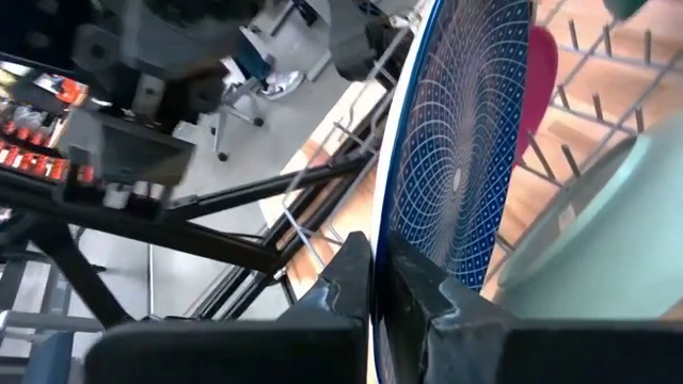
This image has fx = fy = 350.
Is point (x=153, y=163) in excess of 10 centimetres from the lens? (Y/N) Y
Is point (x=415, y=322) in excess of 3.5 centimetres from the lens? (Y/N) Y
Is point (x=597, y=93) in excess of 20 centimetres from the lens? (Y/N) Y
